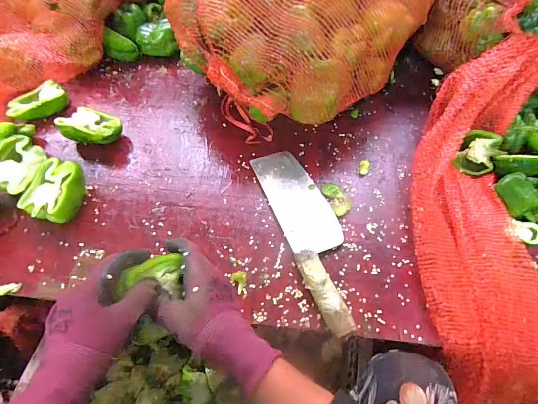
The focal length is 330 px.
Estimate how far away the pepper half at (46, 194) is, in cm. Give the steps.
Edges: (75, 161), (39, 219)
Actual span ≈ 11.1 cm
Span in the image = √((75 − 39)² + (219 − 161)²) = 68 px
Depth = focal length × actual span ÷ span in the image = 330 × 11.1 ÷ 68 = 53.9 cm
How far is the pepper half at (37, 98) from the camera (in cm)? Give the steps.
Edges: (9, 117), (63, 88)
Actual span ≈ 12.7 cm
Span in the image = √((63 − 9)² + (117 − 88)²) = 61 px
Depth = focal length × actual span ÷ span in the image = 330 × 12.7 ÷ 61 = 68.7 cm
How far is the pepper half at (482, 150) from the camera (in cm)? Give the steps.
Edges: (491, 132), (469, 175)
Actual span ≈ 8.2 cm
Span in the image = √((491 − 469)² + (175 − 132)²) = 48 px
Depth = focal length × actual span ÷ span in the image = 330 × 8.2 ÷ 48 = 56.4 cm
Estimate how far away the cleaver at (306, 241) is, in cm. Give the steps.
Edges: (274, 153), (354, 332)
Actual span ≈ 30.6 cm
Span in the image = √((354 − 274)² + (332 − 153)²) = 196 px
Depth = focal length × actual span ÷ span in the image = 330 × 30.6 ÷ 196 = 51.5 cm
